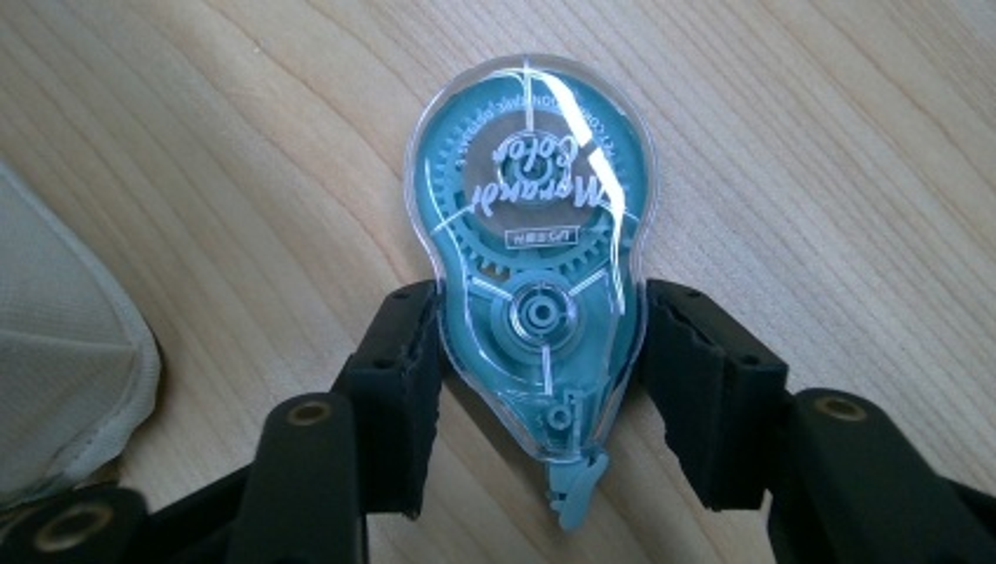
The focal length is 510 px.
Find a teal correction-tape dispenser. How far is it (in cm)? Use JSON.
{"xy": [529, 184], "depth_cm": 8.8}
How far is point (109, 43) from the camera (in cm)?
12.0
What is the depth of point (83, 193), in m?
0.12
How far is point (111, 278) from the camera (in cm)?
10.5
